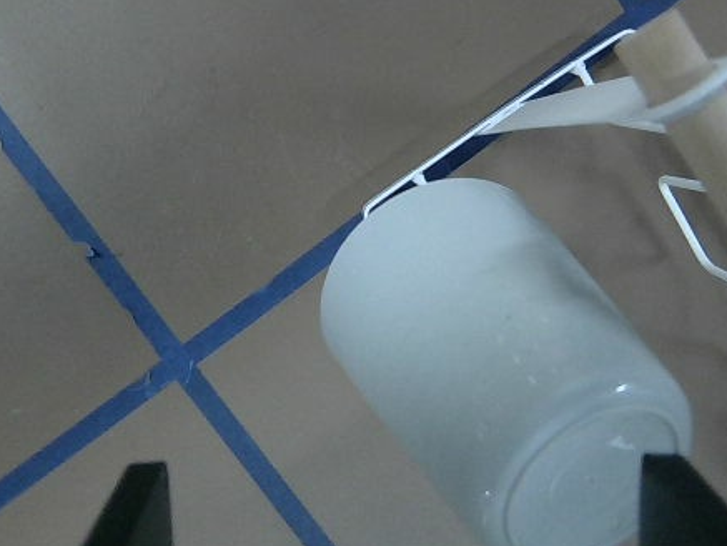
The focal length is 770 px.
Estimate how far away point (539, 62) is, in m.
0.32
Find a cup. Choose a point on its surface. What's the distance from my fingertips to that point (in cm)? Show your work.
Where the fingertips would meet: pixel (399, 475), depth ≈ 16.0 cm
Cup: pixel (493, 355), depth ≈ 17.3 cm
Ahead = object depth - fingertip depth = 17.3 - 16.0 = 1.3 cm
Right of the fingertips ≈ 2.2 cm
Down from the fingertips ≈ -2.2 cm
Total distance = √(ahead² + right² + down²) = √(1.3² + 2.2² + (-2.2)²) = 3.4 cm
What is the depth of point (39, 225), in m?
0.32
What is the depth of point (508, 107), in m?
0.31
